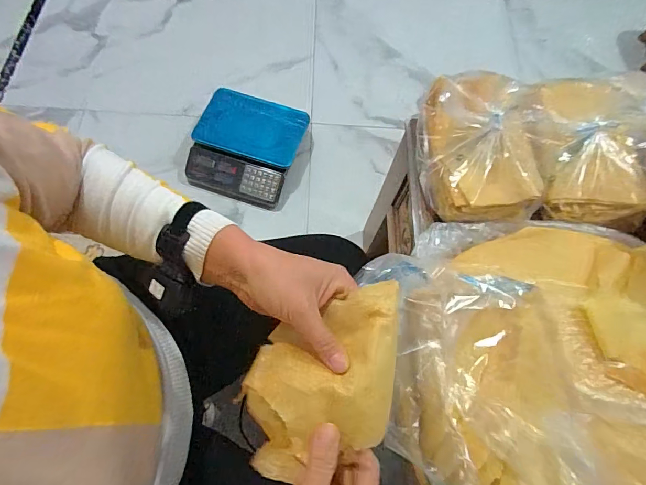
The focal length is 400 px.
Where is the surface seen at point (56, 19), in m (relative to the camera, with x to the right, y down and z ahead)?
(-1.084, -0.905, 1.561)

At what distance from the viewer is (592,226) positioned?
0.683m

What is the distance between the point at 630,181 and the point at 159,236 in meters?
0.735

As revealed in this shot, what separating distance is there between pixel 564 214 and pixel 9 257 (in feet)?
2.482

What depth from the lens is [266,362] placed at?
1.215 ft

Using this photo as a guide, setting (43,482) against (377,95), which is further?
(377,95)

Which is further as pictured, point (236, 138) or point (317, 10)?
point (317, 10)

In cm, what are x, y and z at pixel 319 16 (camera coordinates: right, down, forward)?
(-2.0, -90.9, 163.3)

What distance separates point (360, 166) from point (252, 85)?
51.4 centimetres

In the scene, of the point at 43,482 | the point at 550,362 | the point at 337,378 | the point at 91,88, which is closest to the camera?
the point at 43,482

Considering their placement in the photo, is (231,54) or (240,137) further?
(231,54)

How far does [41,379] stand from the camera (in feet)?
0.857

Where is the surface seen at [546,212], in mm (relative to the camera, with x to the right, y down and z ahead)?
(375, -51, 707)

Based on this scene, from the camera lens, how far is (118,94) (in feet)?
4.807

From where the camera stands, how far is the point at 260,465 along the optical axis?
34.2cm

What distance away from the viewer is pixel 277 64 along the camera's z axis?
61.04 inches

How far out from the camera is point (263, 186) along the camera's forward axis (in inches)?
49.04

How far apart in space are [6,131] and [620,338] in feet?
2.568

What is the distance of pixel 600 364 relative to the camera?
1.939 ft

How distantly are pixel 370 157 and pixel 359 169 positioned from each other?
0.183 feet

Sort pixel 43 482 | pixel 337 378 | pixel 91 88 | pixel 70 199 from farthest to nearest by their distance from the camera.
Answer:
pixel 91 88 → pixel 70 199 → pixel 337 378 → pixel 43 482

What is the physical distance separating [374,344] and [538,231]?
442 mm

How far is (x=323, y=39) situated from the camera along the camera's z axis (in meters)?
1.585
